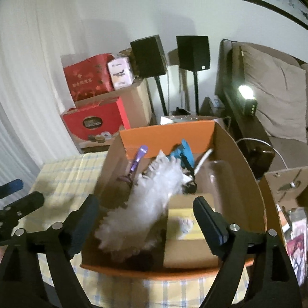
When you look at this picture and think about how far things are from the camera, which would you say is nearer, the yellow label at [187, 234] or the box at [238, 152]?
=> yellow label
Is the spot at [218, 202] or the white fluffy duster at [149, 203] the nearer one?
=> white fluffy duster at [149, 203]
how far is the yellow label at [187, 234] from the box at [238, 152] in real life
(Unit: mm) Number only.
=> 166
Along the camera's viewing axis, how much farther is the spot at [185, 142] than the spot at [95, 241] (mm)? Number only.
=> 132
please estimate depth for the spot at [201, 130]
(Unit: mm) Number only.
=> 323
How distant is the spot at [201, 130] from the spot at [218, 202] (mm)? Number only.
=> 164
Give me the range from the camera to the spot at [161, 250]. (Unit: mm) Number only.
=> 207
